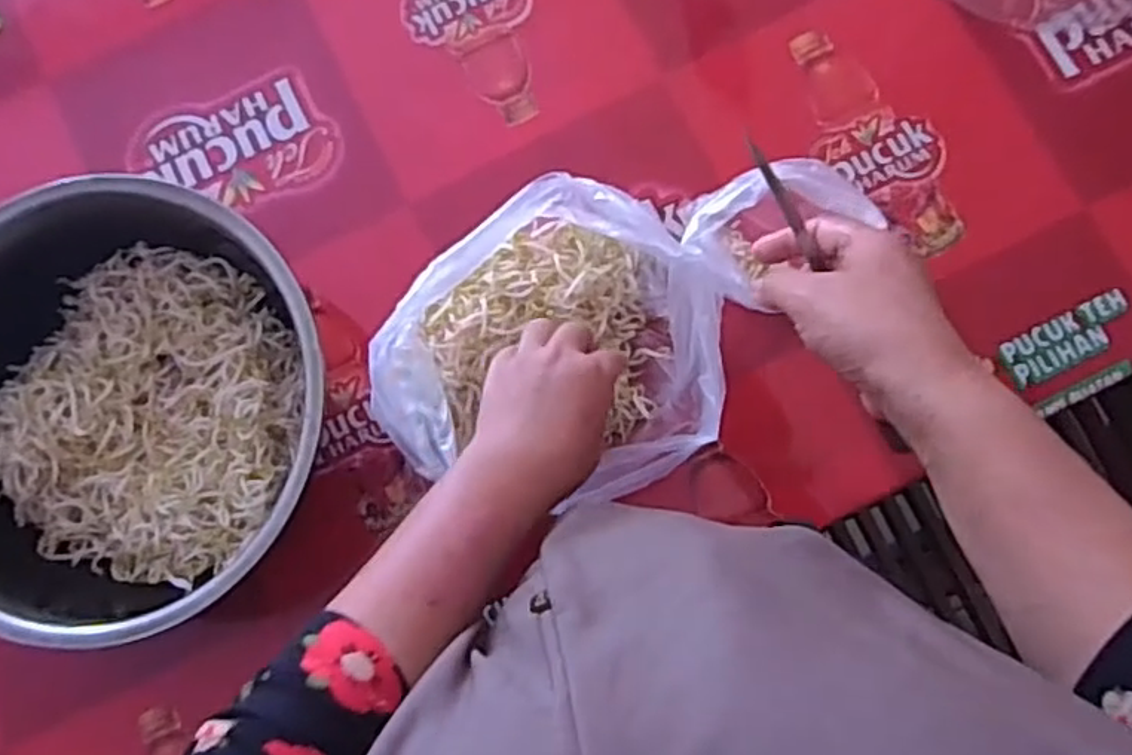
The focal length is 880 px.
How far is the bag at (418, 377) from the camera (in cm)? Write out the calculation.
Opposite edges: (368, 351), (721, 353)
Actual size ≈ 23.4 cm
Size in the image = sqrt((721 - 368)^2 + (353 - 351)^2) = 353 px
Distance from the camera = focal length * actual size / size in the image = 880 * 23.4 / 353 = 58.3 cm
